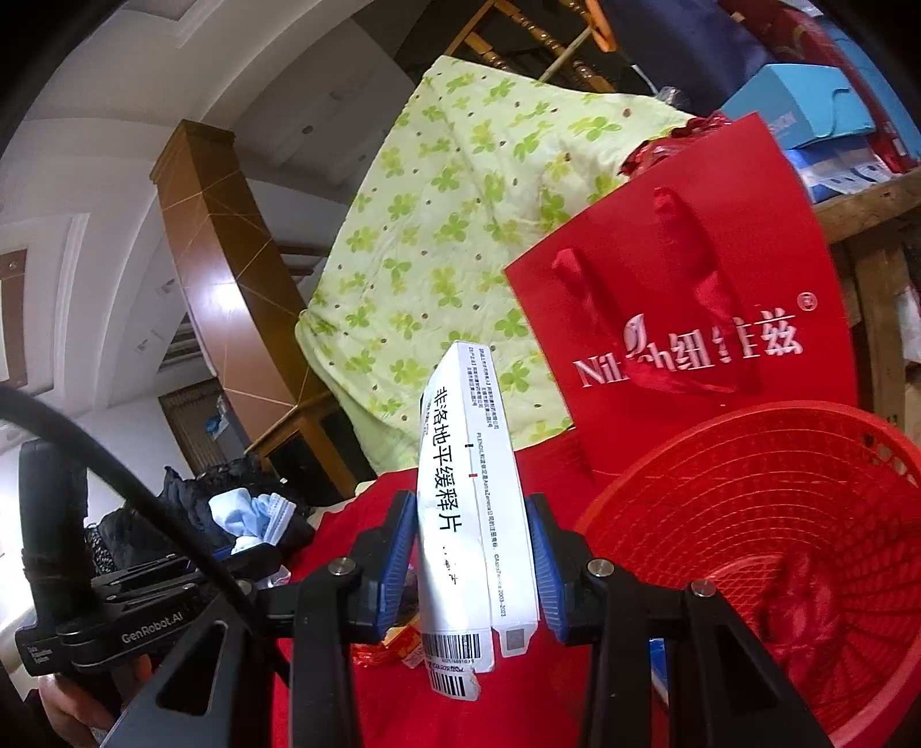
How much jaw opening does the white medicine box require in cm? 3.4
What distance is the white medicine box from the camera at in cm? 10.7
